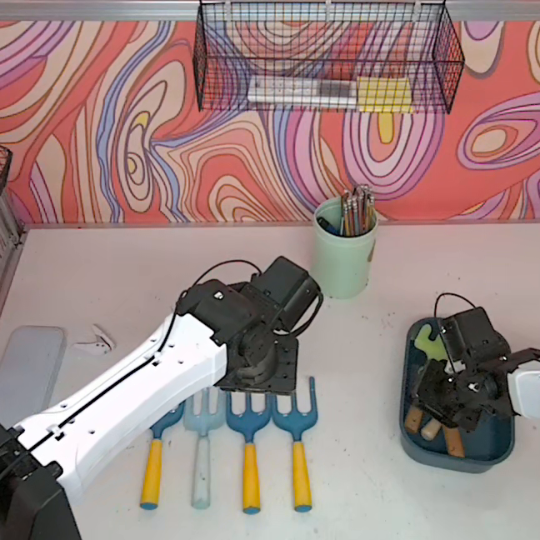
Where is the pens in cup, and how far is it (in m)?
(357, 204), 1.011 m
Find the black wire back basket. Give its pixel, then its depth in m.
(317, 42), 0.983 m
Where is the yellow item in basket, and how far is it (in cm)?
(396, 90), 92.9 cm
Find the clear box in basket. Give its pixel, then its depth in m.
(309, 92), 0.836 m
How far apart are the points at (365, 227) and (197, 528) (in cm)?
54.4
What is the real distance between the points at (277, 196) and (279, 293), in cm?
62.5
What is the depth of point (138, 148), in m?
1.137
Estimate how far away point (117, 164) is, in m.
1.160
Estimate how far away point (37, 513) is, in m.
0.419
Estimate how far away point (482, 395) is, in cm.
70.5
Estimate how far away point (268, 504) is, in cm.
87.7
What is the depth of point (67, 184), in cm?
118.8
